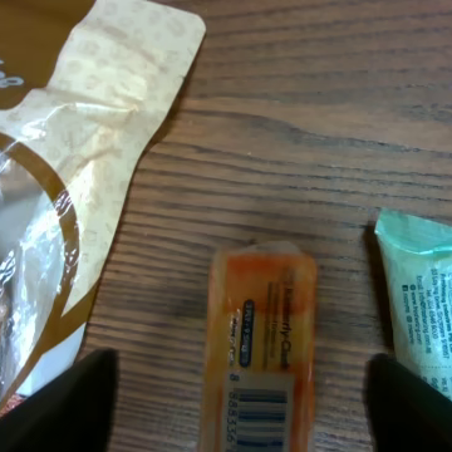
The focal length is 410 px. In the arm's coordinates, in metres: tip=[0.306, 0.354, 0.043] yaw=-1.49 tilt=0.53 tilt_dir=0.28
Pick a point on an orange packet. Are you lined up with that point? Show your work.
Orange packet: at (256, 416)
Spot straight below the gripper: (243, 374)
Offset right in the image ≈ 0.003 m
Offset up in the image ≈ -0.008 m
Image right, in the arm's axes = (cos(yaw), sin(yaw)) = (cos(-1.49), sin(-1.49)) = (0.081, -0.997)
Image up, in the arm's axes = (-sin(yaw), cos(yaw)) = (0.997, 0.081)
Move = offset right × image right + offset up × image up = 0.003 × (0.081, -0.997) + (-0.008) × (0.997, 0.081) = (-0.008, -0.004) m
Goal = tip + move = (0.306, 0.354) + (-0.008, -0.004) = (0.298, 0.350) m
Length of the move = √((-0.008)² + (-0.004)²) = 0.009 m
Lined up (within 0.02 m)? 0.009 < 0.02, so yes
